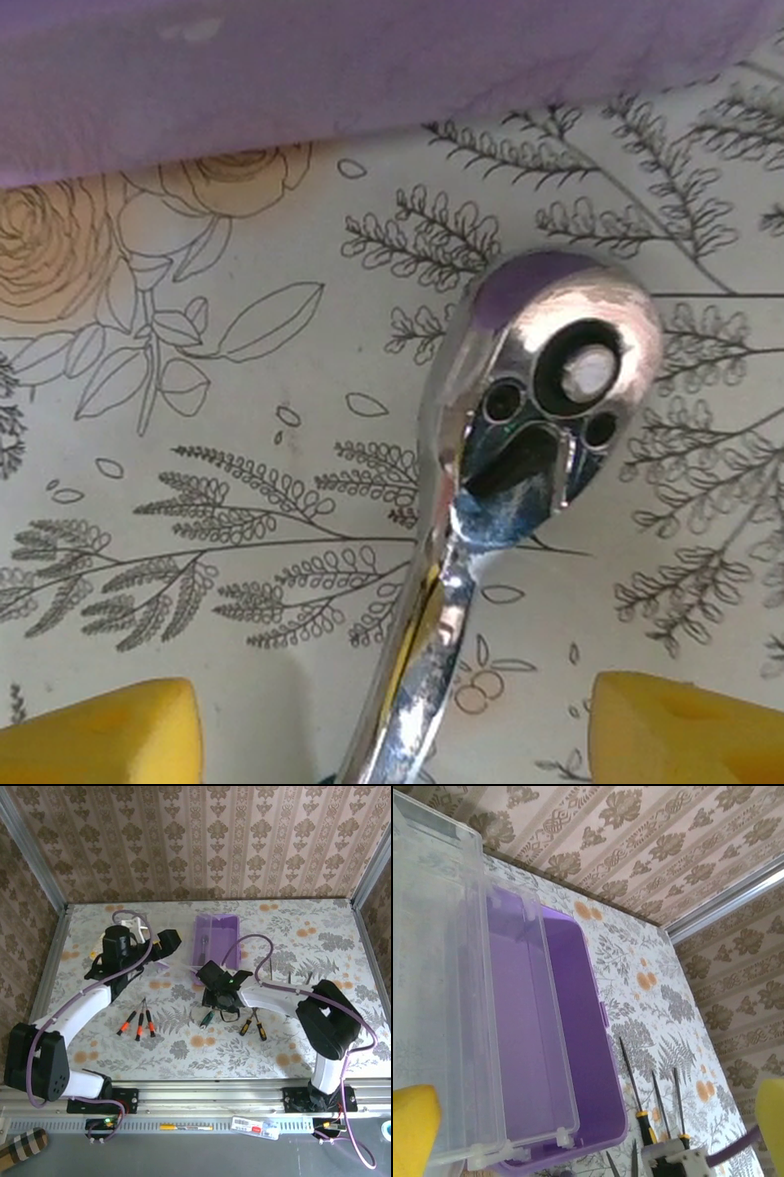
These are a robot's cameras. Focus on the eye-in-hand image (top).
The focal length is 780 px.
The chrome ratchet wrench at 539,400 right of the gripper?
Yes

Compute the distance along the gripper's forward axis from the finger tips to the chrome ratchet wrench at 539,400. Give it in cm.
2.3

